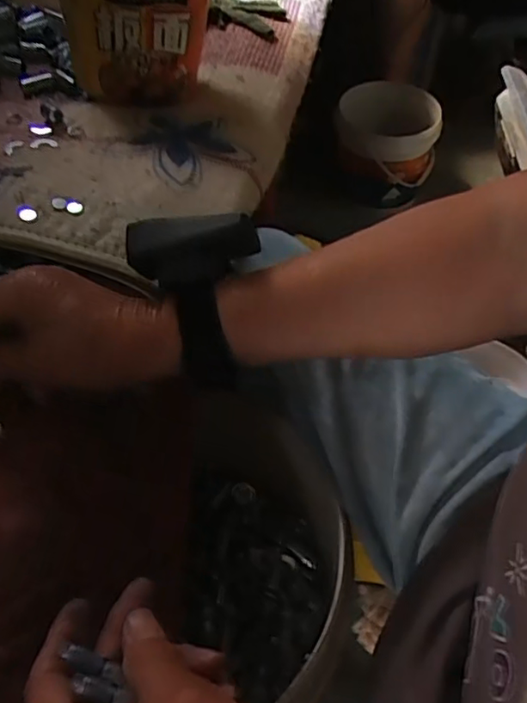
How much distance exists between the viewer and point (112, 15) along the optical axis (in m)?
0.493

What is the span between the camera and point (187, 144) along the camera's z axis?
1.626ft

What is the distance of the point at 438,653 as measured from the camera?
0.917 feet

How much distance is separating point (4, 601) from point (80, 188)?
0.937ft

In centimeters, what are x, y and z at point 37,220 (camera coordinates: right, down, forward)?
(-15.5, -9.0, 41.4)

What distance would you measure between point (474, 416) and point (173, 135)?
335 millimetres

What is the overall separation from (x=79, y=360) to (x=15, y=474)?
2.80 inches

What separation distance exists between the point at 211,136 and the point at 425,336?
0.973 feet

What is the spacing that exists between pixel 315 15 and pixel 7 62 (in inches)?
14.75

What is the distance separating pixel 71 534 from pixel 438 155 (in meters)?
1.184

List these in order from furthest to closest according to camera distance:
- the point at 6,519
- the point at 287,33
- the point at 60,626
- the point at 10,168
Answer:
1. the point at 287,33
2. the point at 10,168
3. the point at 6,519
4. the point at 60,626

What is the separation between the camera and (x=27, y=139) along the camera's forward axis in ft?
1.676

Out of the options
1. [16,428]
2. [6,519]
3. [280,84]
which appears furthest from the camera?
[280,84]

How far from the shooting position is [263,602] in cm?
49.4

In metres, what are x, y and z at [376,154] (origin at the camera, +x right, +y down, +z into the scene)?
(0.218, -0.375, 1.114)

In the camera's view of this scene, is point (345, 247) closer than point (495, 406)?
Yes

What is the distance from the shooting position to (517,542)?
215 millimetres

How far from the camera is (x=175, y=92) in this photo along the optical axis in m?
0.556

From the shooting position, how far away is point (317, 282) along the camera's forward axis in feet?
1.028

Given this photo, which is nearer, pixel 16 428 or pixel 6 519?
pixel 6 519

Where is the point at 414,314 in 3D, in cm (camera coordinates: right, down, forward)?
(8.1, -2.0, 30.9)

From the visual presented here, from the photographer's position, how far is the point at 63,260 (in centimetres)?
41.1

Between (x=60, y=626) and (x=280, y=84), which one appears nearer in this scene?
(x=60, y=626)
